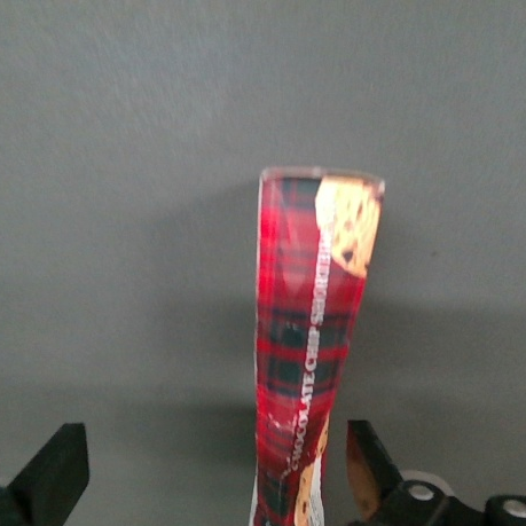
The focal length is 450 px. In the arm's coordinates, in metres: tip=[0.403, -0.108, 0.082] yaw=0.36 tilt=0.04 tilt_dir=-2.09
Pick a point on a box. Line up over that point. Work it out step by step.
Box: at (312, 355)
Spot straight below the gripper: (227, 349)
Error right in the picture: about 0.034 m
Error up in the picture: about 0.033 m
Picture right, in the arm's axes = (cos(yaw), sin(yaw)) = (cos(0.36), sin(0.36)) = (0.936, 0.352)
Picture up, in the arm's axes = (-sin(yaw), cos(yaw)) = (-0.352, 0.936)
Move = error right * picture right + error up * picture up = 0.034 * (0.936, 0.352) + 0.033 * (-0.352, 0.936) = (0.020, 0.043) m
Goal = tip + move = (0.403, -0.108) + (0.020, 0.043) = (0.423, -0.065) m
Length of the move = sqrt(0.020^2 + 0.043^2) = 0.047 m
Lined up already (within 0.02 m)? 0.047 >= 0.02, so no
